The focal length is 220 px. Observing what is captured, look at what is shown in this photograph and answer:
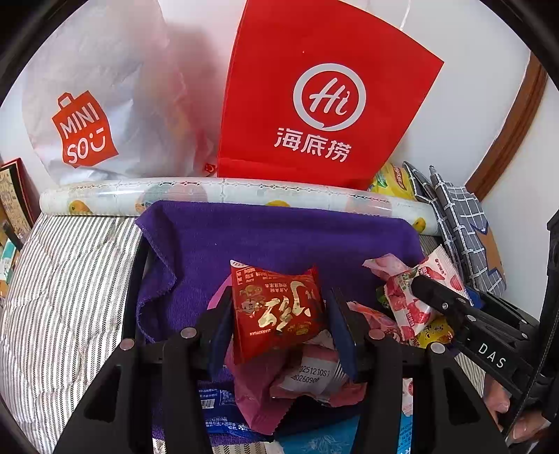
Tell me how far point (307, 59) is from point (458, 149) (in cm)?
47.9

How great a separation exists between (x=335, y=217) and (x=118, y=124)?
268 millimetres

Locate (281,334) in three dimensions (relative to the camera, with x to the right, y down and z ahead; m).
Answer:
(-0.001, 0.046, 0.094)

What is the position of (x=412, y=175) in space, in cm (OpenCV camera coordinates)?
(27.6, -13.4, 39.0)

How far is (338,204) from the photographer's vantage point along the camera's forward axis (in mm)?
256

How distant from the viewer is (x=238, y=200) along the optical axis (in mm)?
220

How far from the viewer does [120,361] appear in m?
0.050

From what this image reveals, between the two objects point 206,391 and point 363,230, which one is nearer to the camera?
point 206,391

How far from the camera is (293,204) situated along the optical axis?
0.239 meters

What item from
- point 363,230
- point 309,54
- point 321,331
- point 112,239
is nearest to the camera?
point 321,331

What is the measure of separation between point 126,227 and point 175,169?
92mm

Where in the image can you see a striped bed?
(63,279)

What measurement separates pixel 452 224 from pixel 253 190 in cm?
33.2

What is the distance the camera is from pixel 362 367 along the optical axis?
6.2 centimetres

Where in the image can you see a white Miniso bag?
(98, 115)

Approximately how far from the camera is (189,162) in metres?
0.248

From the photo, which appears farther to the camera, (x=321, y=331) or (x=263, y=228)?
(x=263, y=228)

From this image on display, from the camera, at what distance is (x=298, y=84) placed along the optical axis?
185 mm

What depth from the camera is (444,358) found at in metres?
0.054

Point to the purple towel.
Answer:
(280, 238)
